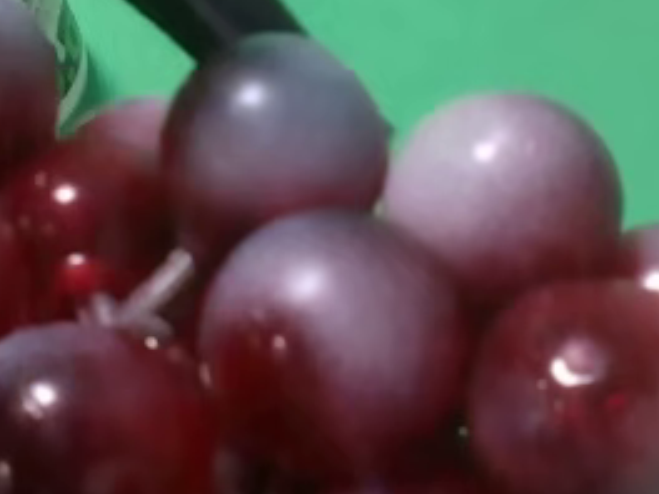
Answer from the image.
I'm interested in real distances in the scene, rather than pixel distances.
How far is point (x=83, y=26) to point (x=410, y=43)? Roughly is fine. The direct distance between point (x=83, y=26) and point (x=410, y=43) works out to 97 mm.
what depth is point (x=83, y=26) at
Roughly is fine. The picture puts point (x=83, y=26) at a depth of 442 mm.
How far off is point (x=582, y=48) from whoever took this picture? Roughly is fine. Along the camera's viewing axis, point (x=582, y=48) is 426 mm out.
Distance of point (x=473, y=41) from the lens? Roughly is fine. The estimated depth of point (x=473, y=41) from the camera is 429 mm.
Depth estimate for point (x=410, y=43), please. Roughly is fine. Point (x=410, y=43) lies at roughly 430 mm from the camera.
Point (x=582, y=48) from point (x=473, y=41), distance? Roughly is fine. Straight-line distance, point (x=582, y=48) to point (x=473, y=41): 31 mm.
